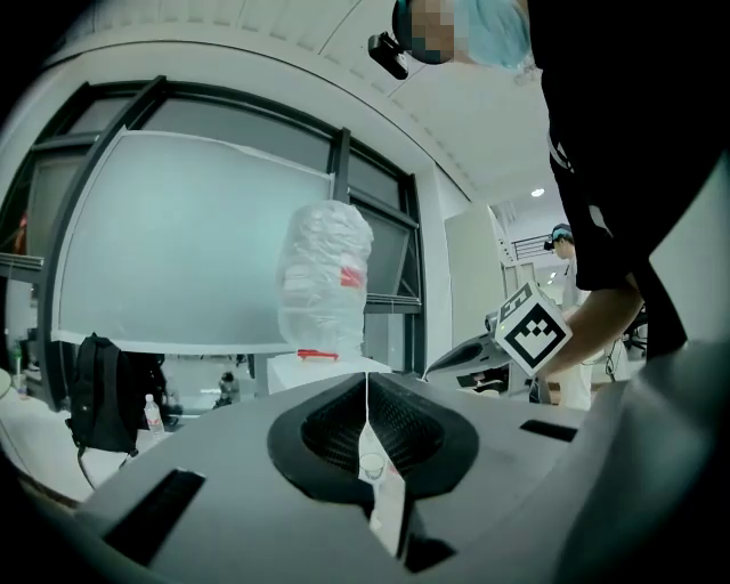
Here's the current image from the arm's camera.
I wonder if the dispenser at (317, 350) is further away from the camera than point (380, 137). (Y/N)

N

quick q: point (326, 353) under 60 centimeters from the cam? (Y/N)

Y

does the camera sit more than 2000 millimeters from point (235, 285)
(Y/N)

N

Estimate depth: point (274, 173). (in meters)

Roughly 1.026 meters from the viewpoint.

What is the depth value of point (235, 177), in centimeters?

Approximately 87.0 centimeters.

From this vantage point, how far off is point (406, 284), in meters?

The camera is 1.648 meters from point (406, 284).

